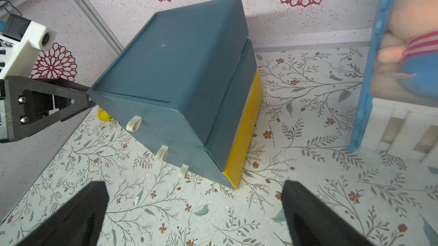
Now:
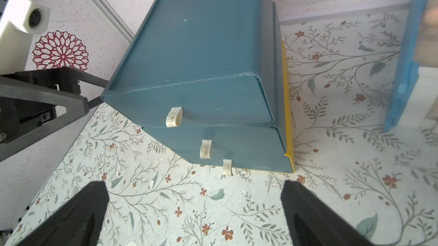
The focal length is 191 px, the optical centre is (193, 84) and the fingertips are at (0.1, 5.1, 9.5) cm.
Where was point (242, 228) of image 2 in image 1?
[224, 243]
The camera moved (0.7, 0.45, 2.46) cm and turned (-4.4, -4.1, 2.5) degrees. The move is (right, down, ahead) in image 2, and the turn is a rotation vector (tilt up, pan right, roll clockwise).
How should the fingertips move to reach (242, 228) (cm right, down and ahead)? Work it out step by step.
Same point in image 1: (224, 243)
Lens distortion: small
Corrected for the turn = (224, 243) rotated by (4.4, 4.1, -2.5) degrees = (242, 220)
Parallax in y = 220 - 228 = -8 px, too small to triangulate
Depth by eye ≈ 28.0 cm
Right of the camera ≈ 7.1 cm
Down from the camera ≈ 19.7 cm
From the fingertips = (right, down, depth) - fingertips = (7.1, 19.7, 28.0) - (0.1, 5.1, 9.5) = (7.0, 14.6, 18.5) cm
If I closed now, would that point be between the fingertips? no
